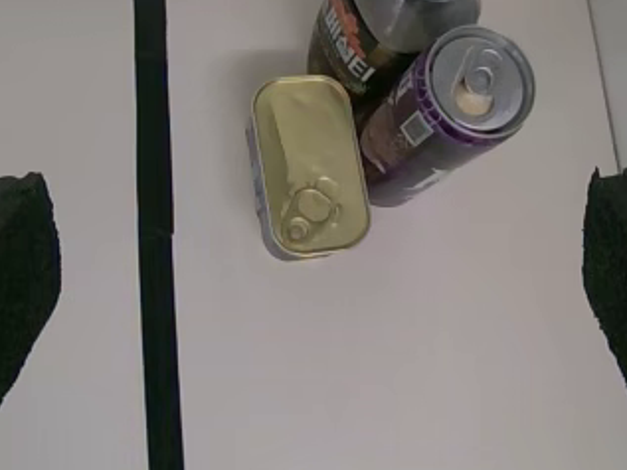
What distance separates the point at (279, 60) from the camera? -> 49cm.
camera distance: the point at (572, 6) less than the can located at (436, 121)? True or false? -> False.
How far from the camera would you say the point at (139, 301) is? -> 44cm.
I want to know how far the can located at (436, 121) is from the point at (624, 421). -> 27cm.
What's the length of the vector from the point at (273, 241) to the point at (226, 393)? -> 9cm.
State how much farther from the camera the point at (624, 421) is than the point at (273, 241). -> 7cm.
